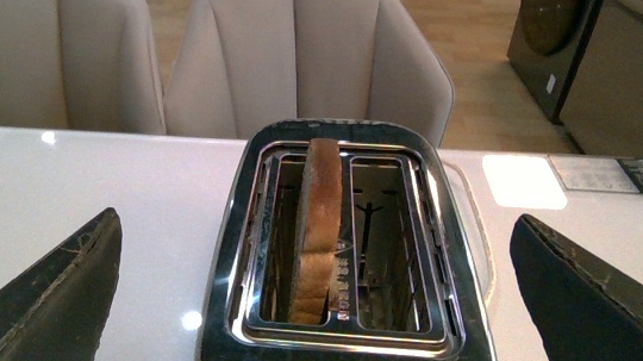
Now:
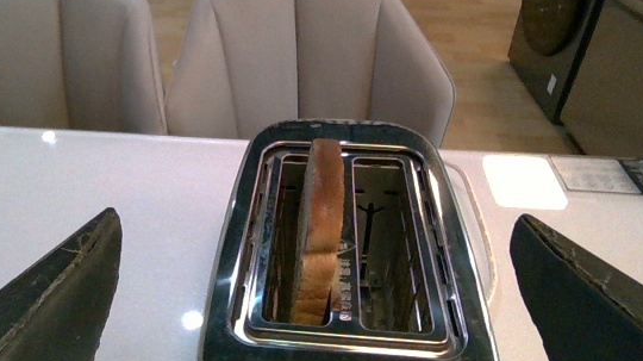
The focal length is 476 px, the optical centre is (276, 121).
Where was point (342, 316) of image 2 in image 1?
[340, 315]
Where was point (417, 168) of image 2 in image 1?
[415, 168]
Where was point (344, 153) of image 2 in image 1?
[343, 152]
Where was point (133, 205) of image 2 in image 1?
[133, 205]
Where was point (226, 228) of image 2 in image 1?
[224, 227]
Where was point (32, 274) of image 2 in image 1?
on the gripper
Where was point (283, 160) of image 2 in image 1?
[282, 159]
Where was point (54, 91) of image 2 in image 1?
[53, 91]
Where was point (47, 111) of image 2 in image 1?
[46, 111]
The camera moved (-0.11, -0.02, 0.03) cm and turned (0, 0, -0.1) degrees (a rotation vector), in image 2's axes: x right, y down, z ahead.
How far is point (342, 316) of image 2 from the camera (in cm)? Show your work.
Same point in image 1: (340, 315)
Lens distortion: small
Without the rotation = (340, 315) rotated by (0, 0, 0.1) degrees = (340, 315)
Parallax in x = 340 - 342 = -2 px, too small to triangulate
Depth by eye ≈ 24.9 cm
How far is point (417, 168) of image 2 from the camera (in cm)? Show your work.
Same point in image 1: (415, 168)
Lens distortion: small
Without the rotation = (415, 168) rotated by (0, 0, 0.1) degrees = (415, 168)
Parallax in x = 415 - 417 = -2 px, too small to triangulate
Depth by eye ≈ 35.7 cm
